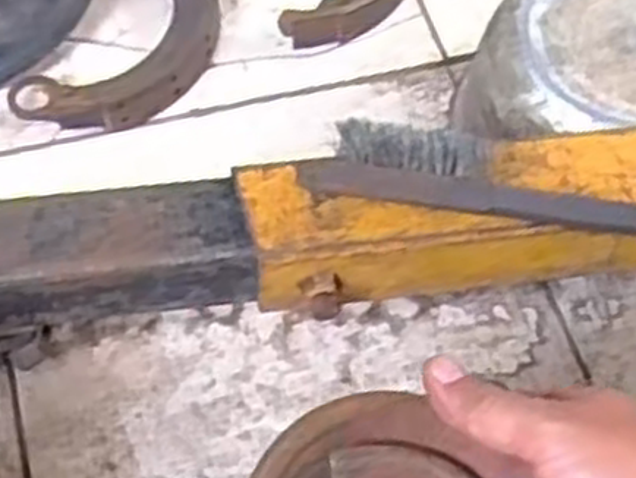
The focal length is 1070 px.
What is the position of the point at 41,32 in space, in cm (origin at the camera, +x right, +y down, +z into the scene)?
(-23.1, -17.2, 89.9)

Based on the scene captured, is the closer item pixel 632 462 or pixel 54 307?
pixel 632 462

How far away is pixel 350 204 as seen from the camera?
0.657 meters

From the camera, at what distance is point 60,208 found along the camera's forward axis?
65.4 centimetres

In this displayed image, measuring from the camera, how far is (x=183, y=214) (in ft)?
2.148

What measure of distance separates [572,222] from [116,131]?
0.404m

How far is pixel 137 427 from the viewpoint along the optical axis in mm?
754

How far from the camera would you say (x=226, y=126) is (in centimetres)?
90.3

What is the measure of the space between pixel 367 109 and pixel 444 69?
0.081 m

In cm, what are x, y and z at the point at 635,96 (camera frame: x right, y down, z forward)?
(22.6, -10.2, 76.1)

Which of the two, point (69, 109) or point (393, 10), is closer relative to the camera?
point (69, 109)

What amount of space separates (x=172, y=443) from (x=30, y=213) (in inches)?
7.90

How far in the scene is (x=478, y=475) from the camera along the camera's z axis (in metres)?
0.440

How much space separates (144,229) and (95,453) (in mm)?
187

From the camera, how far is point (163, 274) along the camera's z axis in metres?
0.643

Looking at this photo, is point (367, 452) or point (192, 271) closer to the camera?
point (367, 452)

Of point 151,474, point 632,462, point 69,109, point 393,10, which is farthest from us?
point 393,10

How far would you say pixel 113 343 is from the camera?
78.4 centimetres

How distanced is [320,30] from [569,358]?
1.131ft

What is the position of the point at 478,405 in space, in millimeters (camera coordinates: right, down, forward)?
(61, 64, 411)

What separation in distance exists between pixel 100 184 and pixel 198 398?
0.686ft

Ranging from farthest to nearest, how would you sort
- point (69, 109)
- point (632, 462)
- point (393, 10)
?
point (393, 10) > point (69, 109) > point (632, 462)

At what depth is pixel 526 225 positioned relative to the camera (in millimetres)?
647
